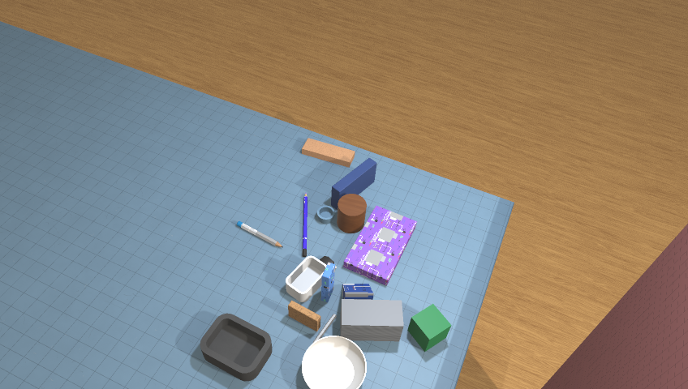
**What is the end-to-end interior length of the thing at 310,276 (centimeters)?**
~6.2cm.

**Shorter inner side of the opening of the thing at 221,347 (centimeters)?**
~5.3cm.

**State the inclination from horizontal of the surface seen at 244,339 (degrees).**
~0°.

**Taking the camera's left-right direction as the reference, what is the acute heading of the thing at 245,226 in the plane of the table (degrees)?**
~30°.

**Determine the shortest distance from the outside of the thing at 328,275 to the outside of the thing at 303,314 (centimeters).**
~4.0cm.

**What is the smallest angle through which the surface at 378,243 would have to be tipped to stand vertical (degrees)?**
~90°.

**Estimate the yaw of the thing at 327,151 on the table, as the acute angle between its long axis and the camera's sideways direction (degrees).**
~19°.

